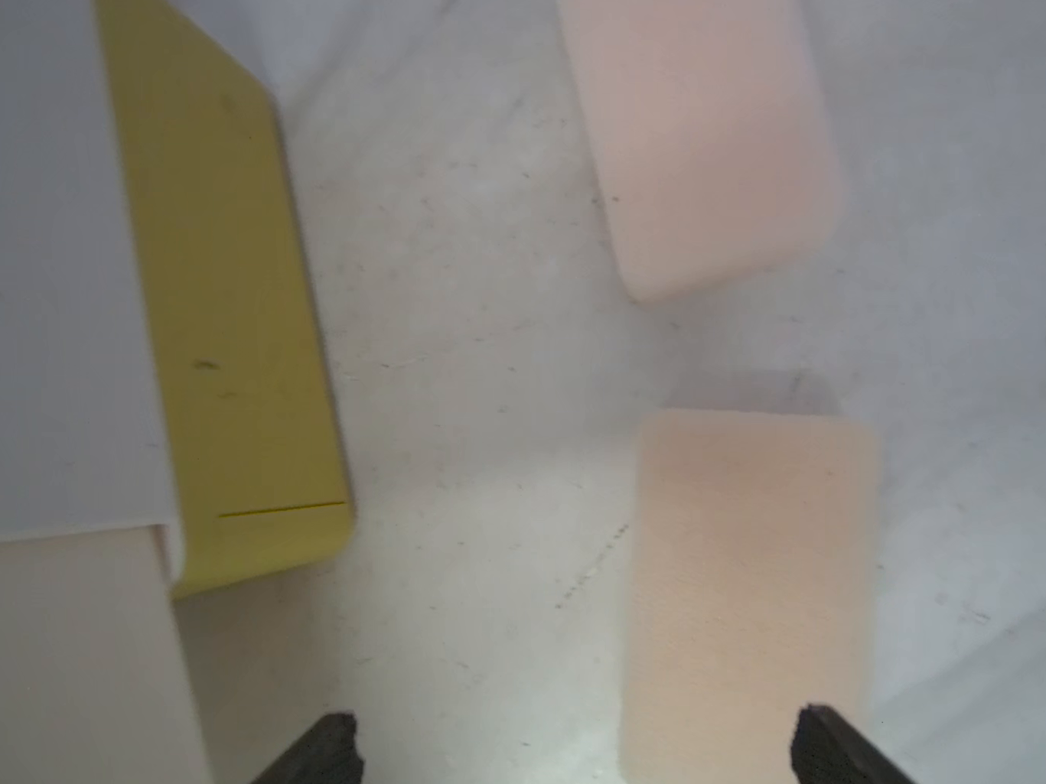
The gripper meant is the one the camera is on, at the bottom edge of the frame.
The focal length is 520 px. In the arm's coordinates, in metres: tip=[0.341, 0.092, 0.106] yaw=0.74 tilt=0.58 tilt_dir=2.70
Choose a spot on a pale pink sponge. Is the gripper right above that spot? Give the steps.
Pale pink sponge: at (695, 70)
Going straight down, the gripper lands at: (636, 613)
Offset right in the image ≈ 0.023 m
Offset up in the image ≈ 0.169 m
Image right, in the arm's axes = (cos(yaw), sin(yaw)) = (cos(0.74), sin(0.74)) = (0.738, 0.674)
Image up, in the arm's axes = (-sin(yaw), cos(yaw)) = (-0.674, 0.738)
Move = offset right × image right + offset up × image up = 0.023 × (0.738, 0.674) + 0.169 × (-0.674, 0.738) = (-0.097, 0.140) m
Goal = tip + move = (0.341, 0.092) + (-0.097, 0.140) = (0.244, 0.232) m
Length of the move = √((-0.097)² + 0.140²) = 0.170 m
Lined up (within 0.02 m)? 0.170 ≥ 0.02, so no
